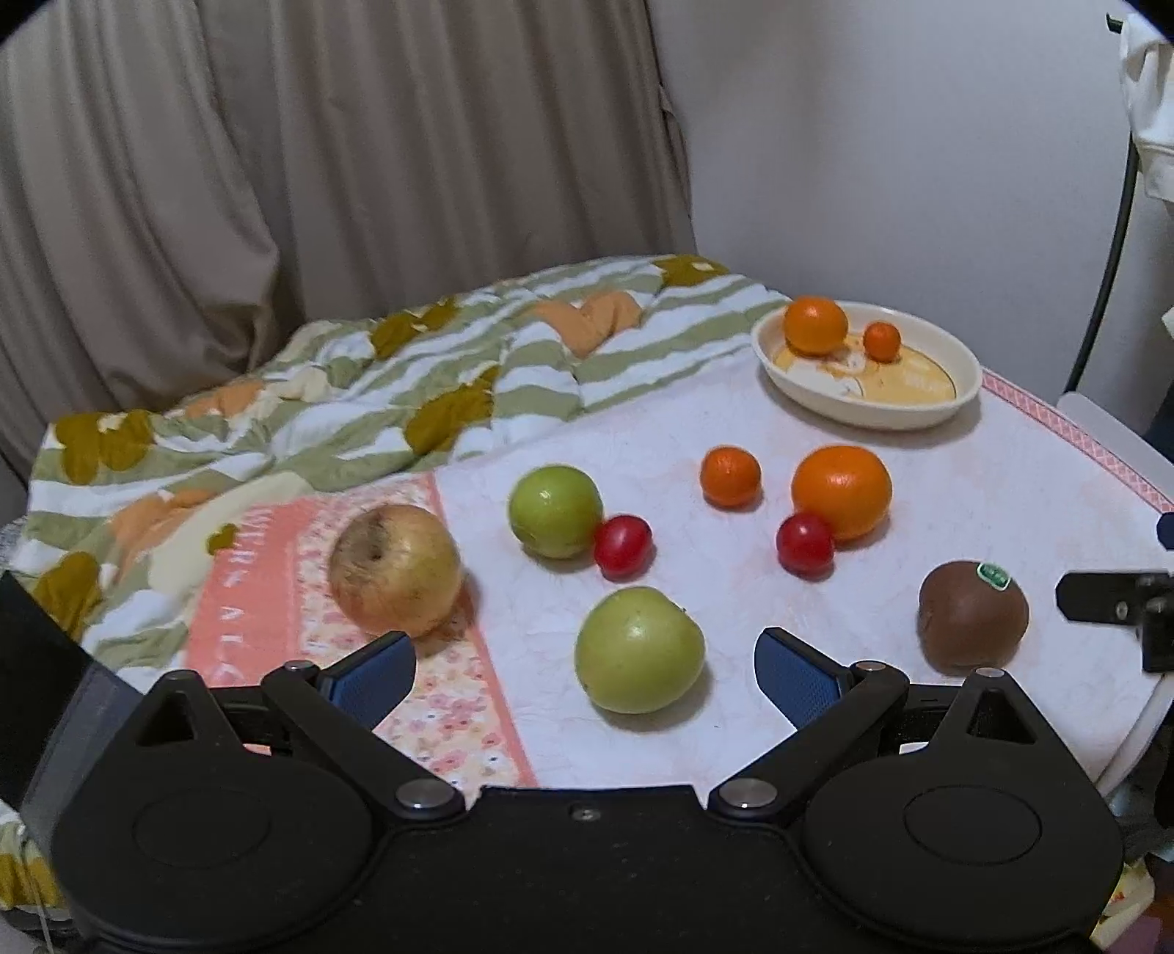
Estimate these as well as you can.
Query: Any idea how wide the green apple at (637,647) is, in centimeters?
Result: 5.2 centimeters.
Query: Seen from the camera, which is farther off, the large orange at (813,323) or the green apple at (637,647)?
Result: The large orange.
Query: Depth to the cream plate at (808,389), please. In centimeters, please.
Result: 35.1 centimeters.
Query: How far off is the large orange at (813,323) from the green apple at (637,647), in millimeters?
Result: 343 millimeters.
